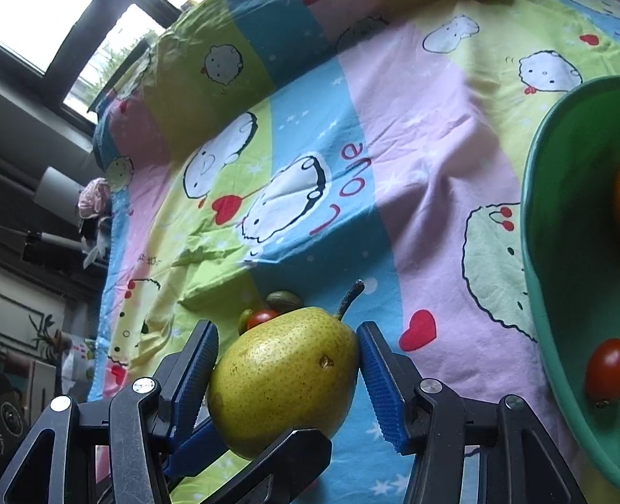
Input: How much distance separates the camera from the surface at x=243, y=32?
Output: 0.390 meters
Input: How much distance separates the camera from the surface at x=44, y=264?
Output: 0.984 meters
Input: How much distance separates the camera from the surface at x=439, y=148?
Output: 0.191 meters
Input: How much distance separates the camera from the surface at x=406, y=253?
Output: 0.194 meters
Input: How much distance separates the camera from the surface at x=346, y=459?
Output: 0.163 meters
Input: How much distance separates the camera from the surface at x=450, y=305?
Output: 0.158 meters
